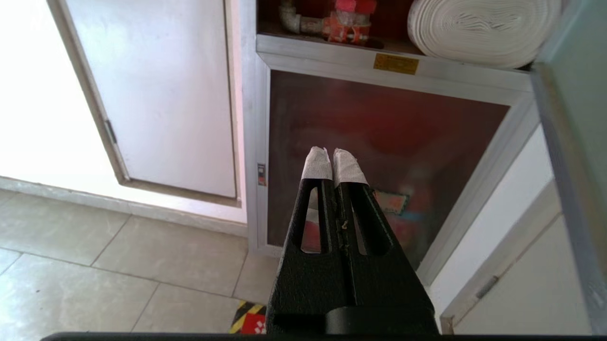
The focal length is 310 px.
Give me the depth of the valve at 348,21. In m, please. 0.677m
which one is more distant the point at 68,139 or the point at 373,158 the point at 68,139
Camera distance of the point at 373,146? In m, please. 0.816m
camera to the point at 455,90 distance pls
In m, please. 0.683m
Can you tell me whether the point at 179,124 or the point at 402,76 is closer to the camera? the point at 402,76
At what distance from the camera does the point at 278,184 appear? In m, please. 0.960m
